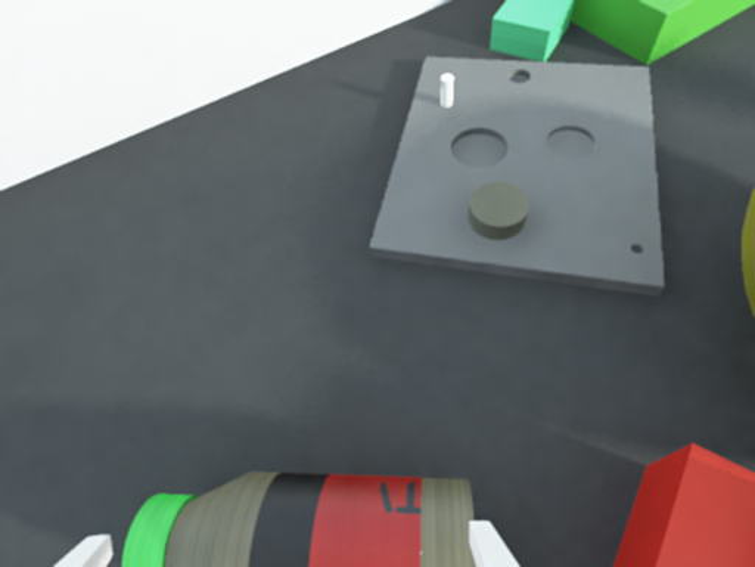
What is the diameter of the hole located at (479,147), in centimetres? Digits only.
3.1
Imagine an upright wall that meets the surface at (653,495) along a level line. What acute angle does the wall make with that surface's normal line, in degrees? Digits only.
90
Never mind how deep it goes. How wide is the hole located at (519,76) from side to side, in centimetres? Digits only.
1.3
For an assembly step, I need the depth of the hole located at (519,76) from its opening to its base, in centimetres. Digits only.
0.4
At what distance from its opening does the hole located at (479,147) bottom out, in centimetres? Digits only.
0.5
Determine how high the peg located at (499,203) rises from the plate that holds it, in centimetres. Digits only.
1.0
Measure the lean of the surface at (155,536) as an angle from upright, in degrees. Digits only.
84
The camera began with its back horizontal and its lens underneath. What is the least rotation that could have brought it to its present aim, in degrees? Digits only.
32
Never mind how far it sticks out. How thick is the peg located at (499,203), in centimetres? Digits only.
2.8
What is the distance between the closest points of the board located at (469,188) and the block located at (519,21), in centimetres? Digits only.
1.1
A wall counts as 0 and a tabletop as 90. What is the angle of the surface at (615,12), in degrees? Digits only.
0
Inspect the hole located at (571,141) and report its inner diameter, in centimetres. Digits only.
2.5
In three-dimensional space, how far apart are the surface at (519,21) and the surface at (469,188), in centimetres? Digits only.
13.0
